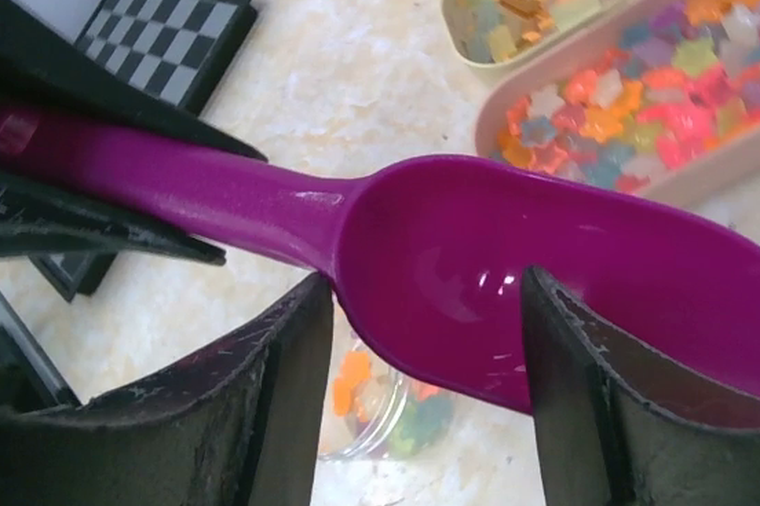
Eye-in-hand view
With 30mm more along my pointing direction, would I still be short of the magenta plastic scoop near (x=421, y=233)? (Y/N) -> N
